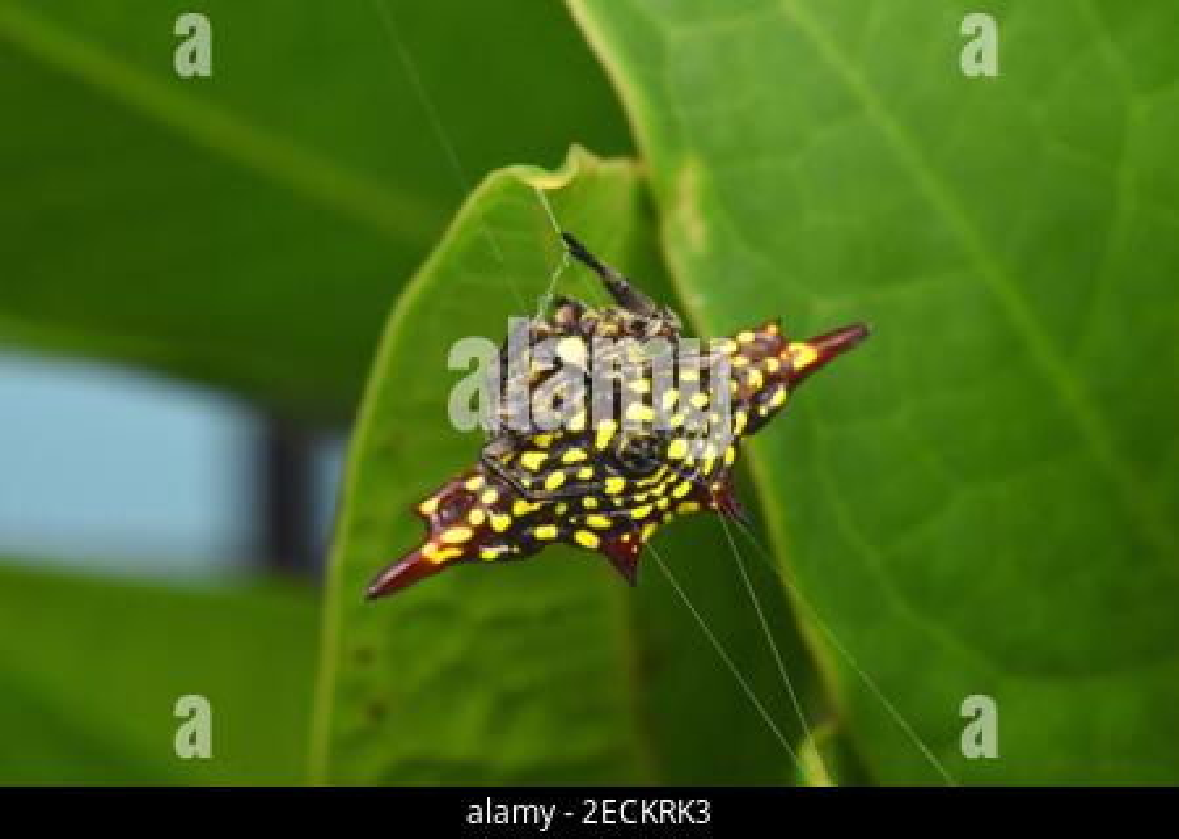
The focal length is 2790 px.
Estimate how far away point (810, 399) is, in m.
0.08
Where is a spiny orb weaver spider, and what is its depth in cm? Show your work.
Position in the image: (614, 449)
Edges: (368, 591), (865, 329)
Apparent span = sqrt((865 - 368)^2 + (591 - 329)^2) = 562 px
Real span ≈ 1.5 cm
Depth = focal length * real span / apparent span = 2790 * 1.5 / 562 = 7.4 cm
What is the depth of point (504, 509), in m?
0.07
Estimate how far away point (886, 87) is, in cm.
7.5
